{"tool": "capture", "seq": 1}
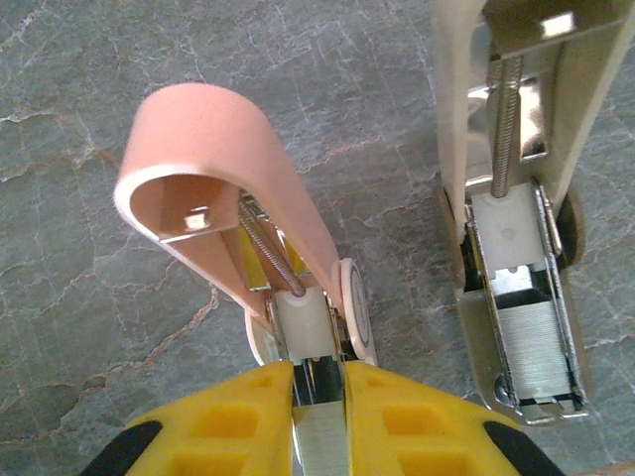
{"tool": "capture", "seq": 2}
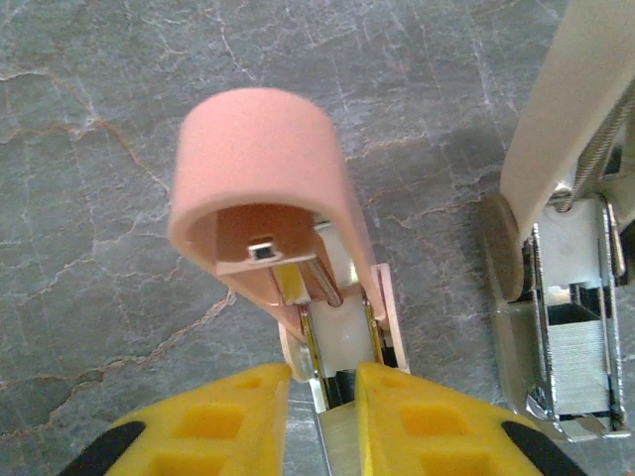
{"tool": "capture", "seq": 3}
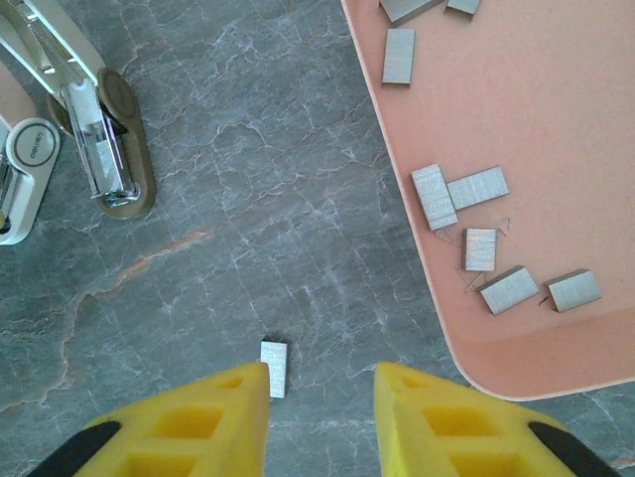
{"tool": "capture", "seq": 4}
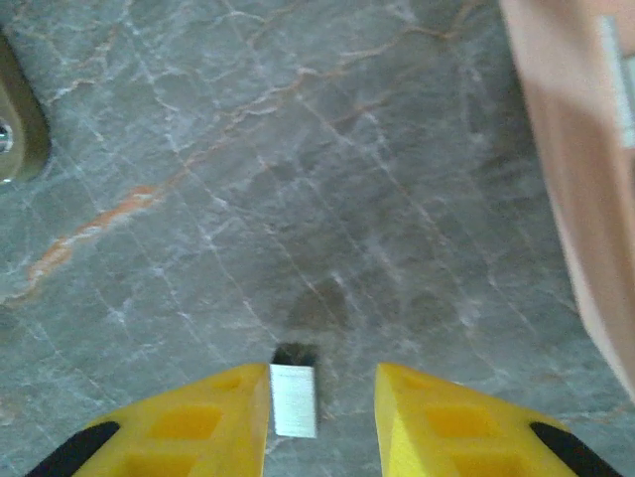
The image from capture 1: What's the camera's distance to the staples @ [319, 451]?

Approximately 0.091 metres.

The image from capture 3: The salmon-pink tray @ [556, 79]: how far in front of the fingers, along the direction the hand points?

That'd be 0.108 metres.

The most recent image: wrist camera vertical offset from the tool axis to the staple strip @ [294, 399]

Looks like 0.019 metres down.

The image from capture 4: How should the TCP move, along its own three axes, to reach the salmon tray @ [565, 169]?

I'd say 0.055 metres right, 0.048 metres up and 0.016 metres forward.

